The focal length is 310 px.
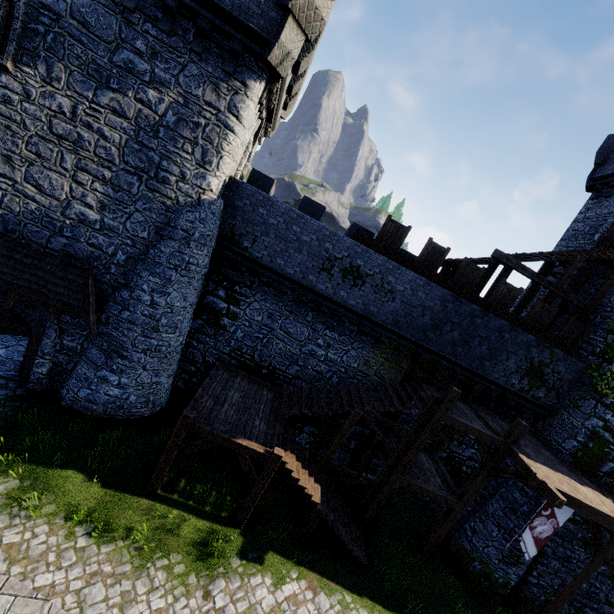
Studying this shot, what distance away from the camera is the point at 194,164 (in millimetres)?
10352

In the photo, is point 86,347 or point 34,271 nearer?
point 34,271

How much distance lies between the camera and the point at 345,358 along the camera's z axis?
1443cm

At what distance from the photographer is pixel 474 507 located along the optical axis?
1445cm

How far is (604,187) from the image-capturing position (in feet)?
60.5

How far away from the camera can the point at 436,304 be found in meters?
13.3

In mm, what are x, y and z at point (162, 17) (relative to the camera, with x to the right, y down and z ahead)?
(-4203, -8421, 8938)

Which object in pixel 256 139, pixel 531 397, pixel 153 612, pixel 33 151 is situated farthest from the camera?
pixel 256 139

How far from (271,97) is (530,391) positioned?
1687 cm

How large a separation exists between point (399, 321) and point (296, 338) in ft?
15.3

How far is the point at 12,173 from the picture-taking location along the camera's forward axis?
381 inches

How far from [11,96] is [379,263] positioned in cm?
1311

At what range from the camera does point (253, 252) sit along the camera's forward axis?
41.9 feet

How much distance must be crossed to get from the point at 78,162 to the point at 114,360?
22.2ft

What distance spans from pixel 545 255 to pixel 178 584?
1856 centimetres

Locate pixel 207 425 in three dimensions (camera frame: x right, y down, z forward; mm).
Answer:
(-2997, 3576, 9266)

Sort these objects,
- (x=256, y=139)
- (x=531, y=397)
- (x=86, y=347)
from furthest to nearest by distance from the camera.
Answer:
(x=256, y=139)
(x=531, y=397)
(x=86, y=347)

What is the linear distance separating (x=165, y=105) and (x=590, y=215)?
76.3ft

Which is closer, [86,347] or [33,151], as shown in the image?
[33,151]

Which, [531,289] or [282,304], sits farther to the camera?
[531,289]

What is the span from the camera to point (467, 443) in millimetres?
15539

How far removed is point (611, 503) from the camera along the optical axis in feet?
36.0

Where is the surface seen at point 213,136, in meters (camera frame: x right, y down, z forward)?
(-3.10, -5.65, 10.18)
